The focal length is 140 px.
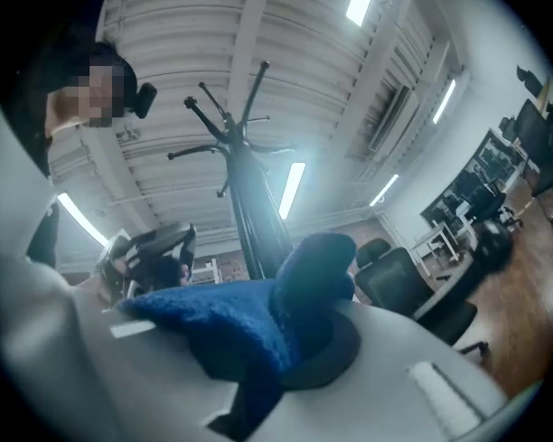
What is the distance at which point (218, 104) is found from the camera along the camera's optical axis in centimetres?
35.2

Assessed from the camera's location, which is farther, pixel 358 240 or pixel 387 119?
pixel 358 240

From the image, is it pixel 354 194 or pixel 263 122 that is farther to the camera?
pixel 354 194

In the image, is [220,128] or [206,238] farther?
[206,238]

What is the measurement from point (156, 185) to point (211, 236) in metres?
1.346

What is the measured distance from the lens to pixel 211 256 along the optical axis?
2709mm

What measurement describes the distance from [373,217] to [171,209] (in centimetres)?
616.3

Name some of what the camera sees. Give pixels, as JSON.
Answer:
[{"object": "cloth", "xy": [240, 323]}, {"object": "pole", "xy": [249, 214]}]

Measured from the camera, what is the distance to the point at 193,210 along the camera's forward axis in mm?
2395

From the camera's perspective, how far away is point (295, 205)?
3368mm

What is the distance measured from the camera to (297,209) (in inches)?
137.61

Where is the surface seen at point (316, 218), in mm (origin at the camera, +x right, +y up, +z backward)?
(1019, 66, -3367)

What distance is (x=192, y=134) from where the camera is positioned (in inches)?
54.76

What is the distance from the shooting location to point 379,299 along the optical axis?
0.828 m

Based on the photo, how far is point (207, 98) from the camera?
113.0cm

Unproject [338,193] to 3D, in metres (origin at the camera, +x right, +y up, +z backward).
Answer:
(1.704, 0.743, -3.513)

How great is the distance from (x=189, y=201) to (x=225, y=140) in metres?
2.455

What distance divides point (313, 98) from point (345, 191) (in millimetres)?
2618
